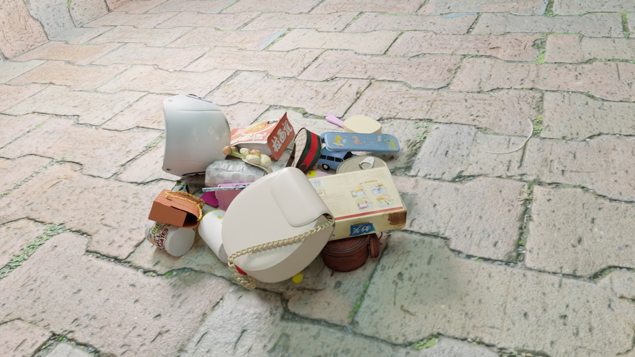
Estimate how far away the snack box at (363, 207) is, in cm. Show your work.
Edges: (308, 178), (405, 225)
Real span ~ 23.1 cm
Apparent span = sqrt((405 - 308)**2 + (225 - 178)**2) = 108 px
Focal length ~ 460 px
Distance = focal length * real span / apparent span = 460 * 23.1 / 108 = 98.4 cm
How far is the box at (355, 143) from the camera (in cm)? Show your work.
Edges: (324, 141), (398, 143)
Real span ~ 20.4 cm
Apparent span = sqrt((398 - 324)**2 + (143 - 141)**2) = 74 px
Distance = focal length * real span / apparent span = 460 * 20.4 / 74 = 126.8 cm
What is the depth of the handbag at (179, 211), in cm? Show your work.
Edges: (153, 202), (202, 215)
Real span ~ 12.2 cm
Apparent span = sqrt((202 - 153)**2 + (215 - 202)**2) = 51 px
Distance = focal length * real span / apparent span = 460 * 12.2 / 51 = 110.0 cm
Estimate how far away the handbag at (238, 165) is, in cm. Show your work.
Edges: (207, 167), (271, 162)
Real span ~ 16.9 cm
Apparent span = sqrt((271 - 207)**2 + (167 - 162)**2) = 64 px
Distance = focal length * real span / apparent span = 460 * 16.9 / 64 = 121.5 cm
